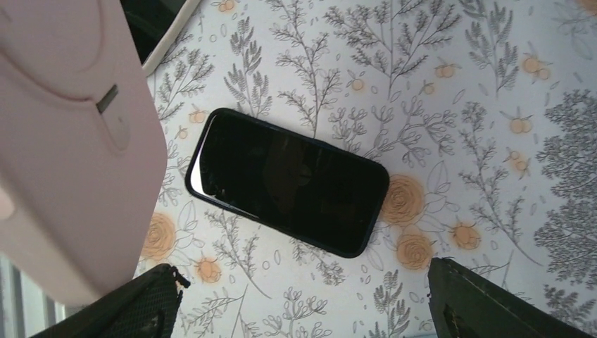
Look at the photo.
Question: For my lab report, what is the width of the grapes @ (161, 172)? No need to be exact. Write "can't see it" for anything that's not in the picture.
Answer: can't see it

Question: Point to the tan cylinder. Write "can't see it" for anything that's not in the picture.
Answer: can't see it

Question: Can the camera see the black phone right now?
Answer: Yes

